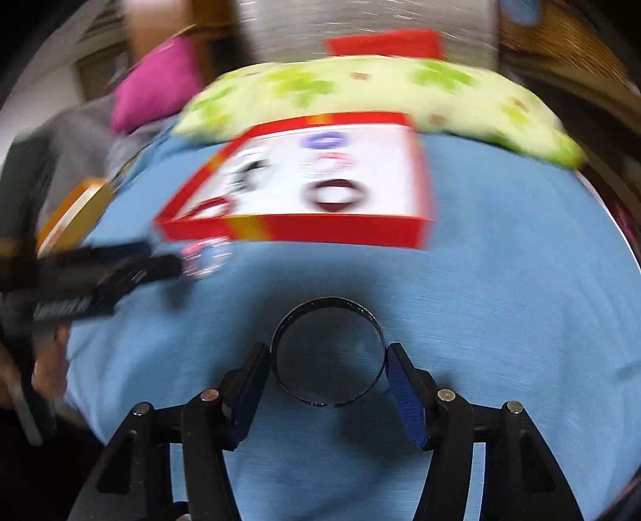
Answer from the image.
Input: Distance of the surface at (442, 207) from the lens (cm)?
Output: 20.0
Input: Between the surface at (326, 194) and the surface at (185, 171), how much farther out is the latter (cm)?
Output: 14.8
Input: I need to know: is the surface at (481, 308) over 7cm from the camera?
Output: Yes
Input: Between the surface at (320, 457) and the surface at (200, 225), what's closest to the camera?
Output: surface at (320, 457)
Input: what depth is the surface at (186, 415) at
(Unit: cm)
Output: 6.2
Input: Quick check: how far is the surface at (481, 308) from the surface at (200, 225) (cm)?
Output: 23.5
